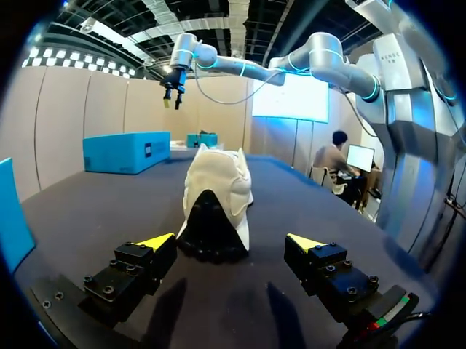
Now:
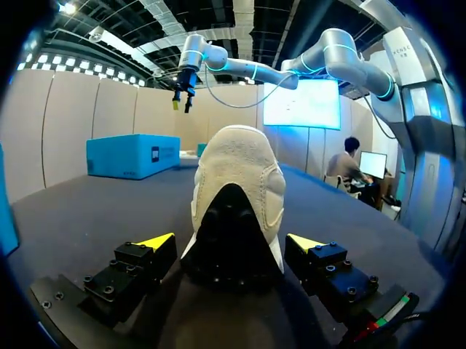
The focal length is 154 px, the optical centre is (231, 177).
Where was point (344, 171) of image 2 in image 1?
[331, 163]
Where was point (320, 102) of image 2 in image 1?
[309, 96]
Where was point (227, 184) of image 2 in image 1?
[205, 190]
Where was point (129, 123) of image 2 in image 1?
[120, 117]
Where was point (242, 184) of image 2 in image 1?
[214, 190]
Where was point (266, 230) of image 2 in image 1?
[231, 218]
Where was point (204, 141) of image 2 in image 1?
[193, 132]
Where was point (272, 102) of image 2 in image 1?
[261, 93]
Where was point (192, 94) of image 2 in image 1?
[182, 91]
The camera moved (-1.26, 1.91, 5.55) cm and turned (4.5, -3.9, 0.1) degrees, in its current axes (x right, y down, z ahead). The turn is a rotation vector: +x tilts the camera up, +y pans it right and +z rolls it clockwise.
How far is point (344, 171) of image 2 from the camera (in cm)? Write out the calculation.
In image 1: (331, 163)
Lens distortion: too large to triangulate
Estimated depth ≈ 155.1 cm
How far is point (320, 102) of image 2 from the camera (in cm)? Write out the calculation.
In image 1: (309, 96)
Lens distortion: too large to triangulate
Estimated depth ≈ 148.7 cm
